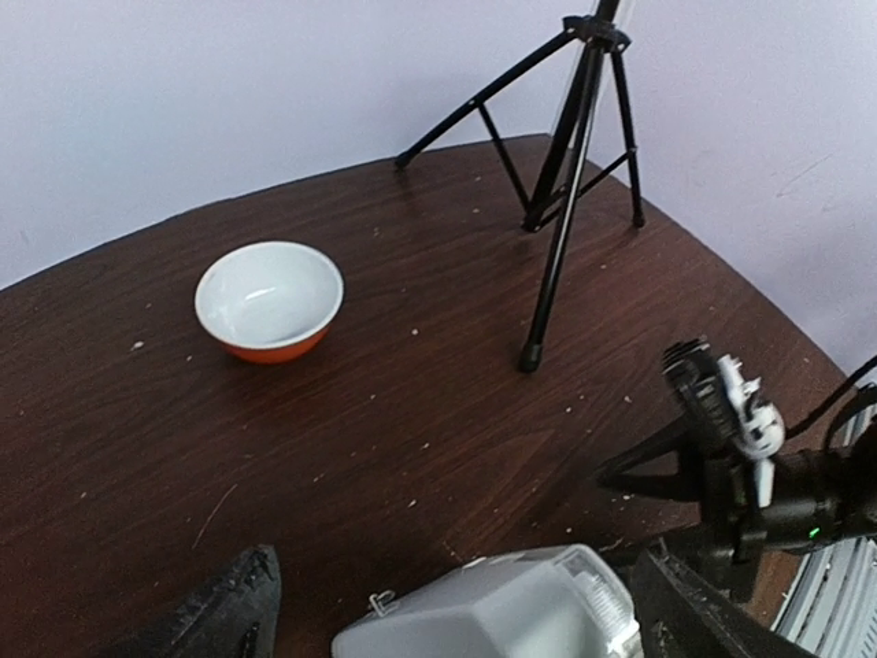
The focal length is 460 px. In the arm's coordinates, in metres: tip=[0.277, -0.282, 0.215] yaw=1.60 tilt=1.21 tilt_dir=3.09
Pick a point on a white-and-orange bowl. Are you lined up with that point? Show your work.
White-and-orange bowl: at (269, 298)
Spot straight below the gripper: (392, 652)
Gap right in the picture ≈ -0.133 m
Gap up in the picture ≈ 0.258 m
Picture right, in the arm's axes = (cos(yaw), sin(yaw)) = (cos(1.60), sin(1.60)) = (-0.029, 1.000)
Picture up, in the arm's axes = (-sin(yaw), cos(yaw)) = (-1.000, -0.029)
Move = gap right · picture right + gap up · picture up = -0.133 · (-0.029, 1.000) + 0.258 · (-1.000, -0.029) = (-0.254, -0.140) m
Goal = tip + move = (0.277, -0.282) + (-0.254, -0.140) = (0.023, -0.422) m
Length of the move = √((-0.254)² + (-0.140)²) = 0.290 m
Lined up (within 0.02 m)? 0.290 ≥ 0.02, so no
